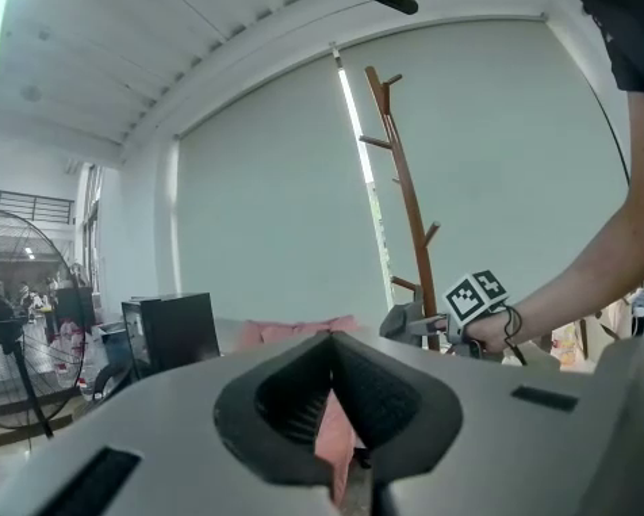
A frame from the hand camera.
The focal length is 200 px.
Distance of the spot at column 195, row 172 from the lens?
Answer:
Depth: 1.632 m.
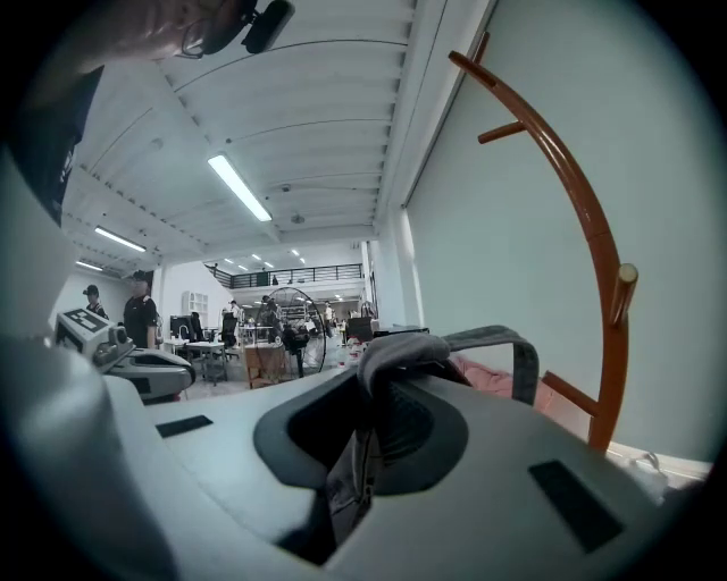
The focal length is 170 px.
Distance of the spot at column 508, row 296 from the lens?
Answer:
Depth: 0.778 m.
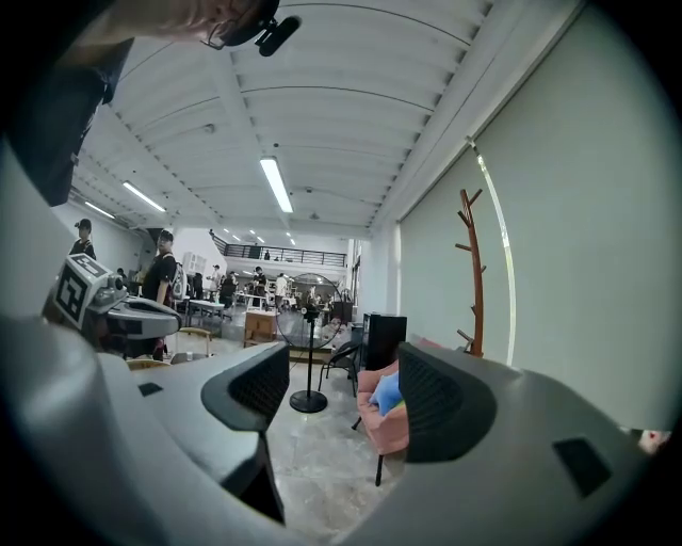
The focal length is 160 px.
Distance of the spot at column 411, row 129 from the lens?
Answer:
Depth: 1.363 m.
